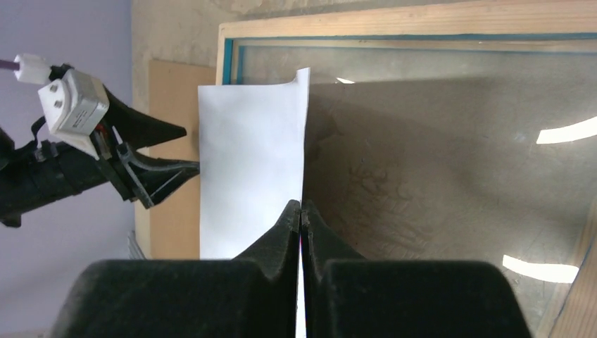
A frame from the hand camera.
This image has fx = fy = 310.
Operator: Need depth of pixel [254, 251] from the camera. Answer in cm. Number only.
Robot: 8.5
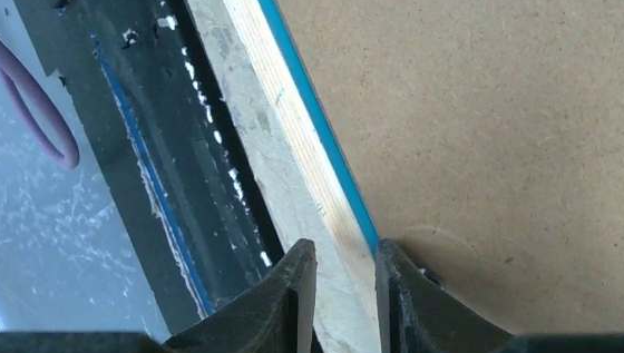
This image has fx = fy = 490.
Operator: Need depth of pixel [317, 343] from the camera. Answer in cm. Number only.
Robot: 21.6
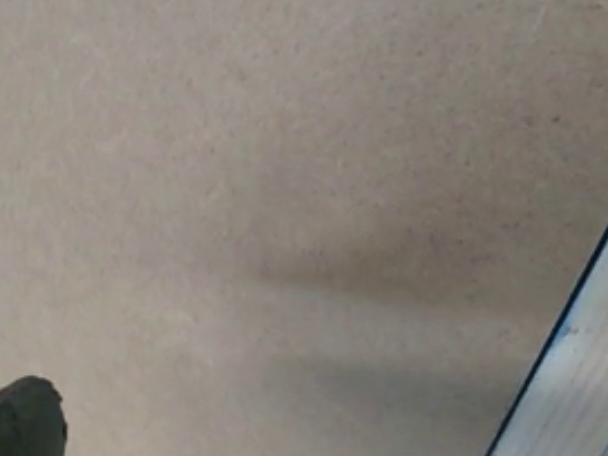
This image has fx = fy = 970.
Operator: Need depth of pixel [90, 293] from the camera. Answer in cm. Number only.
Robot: 20.5
